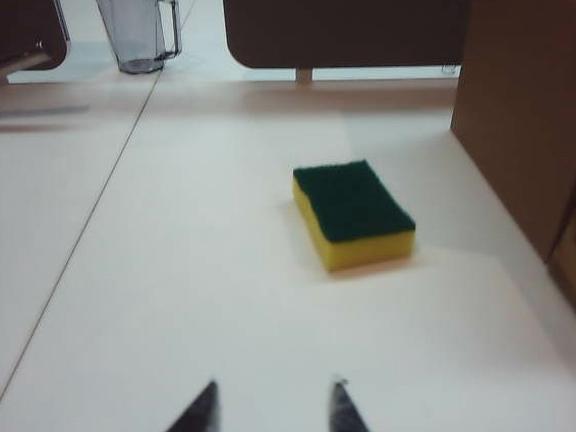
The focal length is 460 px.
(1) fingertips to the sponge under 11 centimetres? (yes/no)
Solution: no
